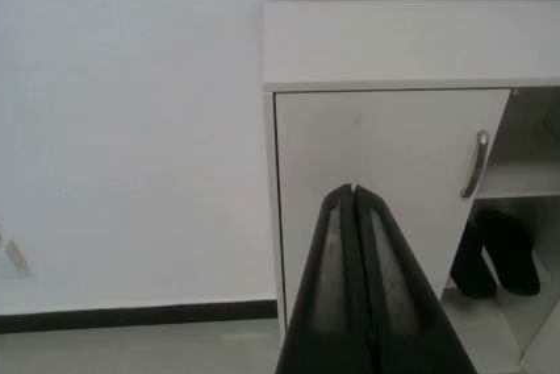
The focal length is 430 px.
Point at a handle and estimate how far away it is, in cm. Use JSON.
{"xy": [467, 191], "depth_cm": 54.0}
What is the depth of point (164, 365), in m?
1.056
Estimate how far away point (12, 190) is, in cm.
83.1
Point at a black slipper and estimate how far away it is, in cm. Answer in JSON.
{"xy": [508, 240], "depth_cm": 87.3}
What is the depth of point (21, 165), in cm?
79.6
